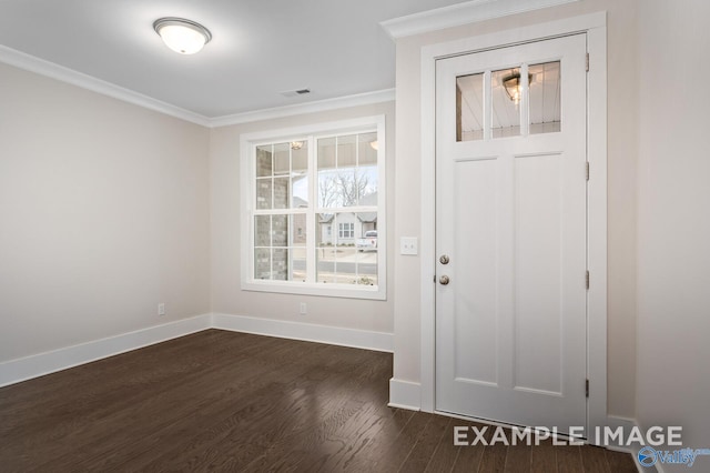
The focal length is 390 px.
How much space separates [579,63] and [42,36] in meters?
3.72

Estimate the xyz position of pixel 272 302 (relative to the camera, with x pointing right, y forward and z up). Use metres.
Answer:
(-1.00, 4.76, -0.80)

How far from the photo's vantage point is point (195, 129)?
4.95 m

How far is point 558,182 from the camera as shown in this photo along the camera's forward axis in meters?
2.39

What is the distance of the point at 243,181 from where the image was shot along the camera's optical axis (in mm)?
4941

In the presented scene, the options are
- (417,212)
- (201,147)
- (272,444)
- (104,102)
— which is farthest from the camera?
(201,147)

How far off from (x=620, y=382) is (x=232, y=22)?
3367 mm

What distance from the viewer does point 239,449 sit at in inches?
88.4

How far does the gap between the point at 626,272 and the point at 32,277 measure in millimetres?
4441

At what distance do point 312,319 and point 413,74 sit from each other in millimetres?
2886

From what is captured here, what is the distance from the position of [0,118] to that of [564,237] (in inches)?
169

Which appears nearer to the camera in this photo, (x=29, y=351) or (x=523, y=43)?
(x=523, y=43)

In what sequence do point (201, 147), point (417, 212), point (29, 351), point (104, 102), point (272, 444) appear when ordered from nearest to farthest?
point (272, 444) < point (417, 212) < point (29, 351) < point (104, 102) < point (201, 147)

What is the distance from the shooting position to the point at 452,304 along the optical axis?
104 inches

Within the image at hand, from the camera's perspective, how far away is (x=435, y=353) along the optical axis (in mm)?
2688

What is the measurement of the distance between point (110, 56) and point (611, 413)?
14.5 ft

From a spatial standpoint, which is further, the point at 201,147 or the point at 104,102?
the point at 201,147

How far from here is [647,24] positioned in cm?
204

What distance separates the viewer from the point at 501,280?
8.28 feet

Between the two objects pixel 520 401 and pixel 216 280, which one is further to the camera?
pixel 216 280

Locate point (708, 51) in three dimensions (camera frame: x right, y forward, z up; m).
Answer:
(1.16, 1.29, 0.61)

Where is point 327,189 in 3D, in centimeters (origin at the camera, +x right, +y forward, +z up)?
(-32, 459, 55)

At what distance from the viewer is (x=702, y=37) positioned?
1338 millimetres
